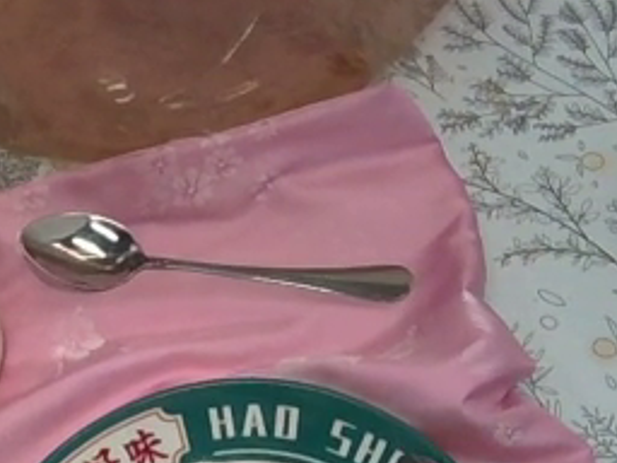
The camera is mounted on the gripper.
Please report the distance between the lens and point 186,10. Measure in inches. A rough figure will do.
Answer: ~14in
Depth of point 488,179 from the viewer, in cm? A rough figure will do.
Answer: ~43cm
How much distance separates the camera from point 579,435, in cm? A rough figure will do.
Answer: ~36cm
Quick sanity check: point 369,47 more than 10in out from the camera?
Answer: yep
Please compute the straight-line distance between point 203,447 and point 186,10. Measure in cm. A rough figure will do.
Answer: ~16cm
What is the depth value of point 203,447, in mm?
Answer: ~352mm
